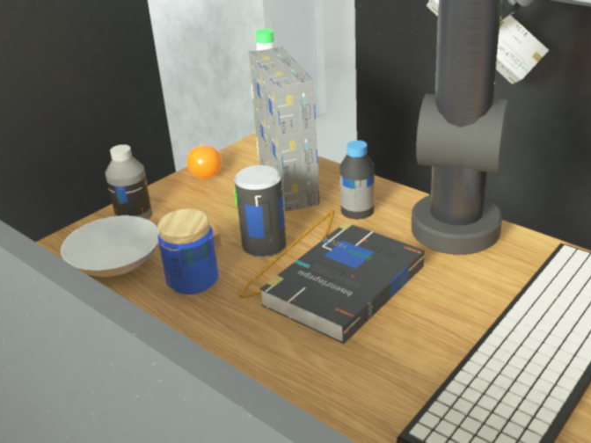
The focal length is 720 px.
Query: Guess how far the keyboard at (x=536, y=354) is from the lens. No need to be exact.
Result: The keyboard at (x=536, y=354) sits about 83 cm away.
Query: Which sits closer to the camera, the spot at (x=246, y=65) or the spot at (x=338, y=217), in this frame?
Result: The spot at (x=338, y=217) is closer.
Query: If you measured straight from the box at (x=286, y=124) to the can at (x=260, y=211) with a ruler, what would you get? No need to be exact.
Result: Roughly 15 cm in a straight line.
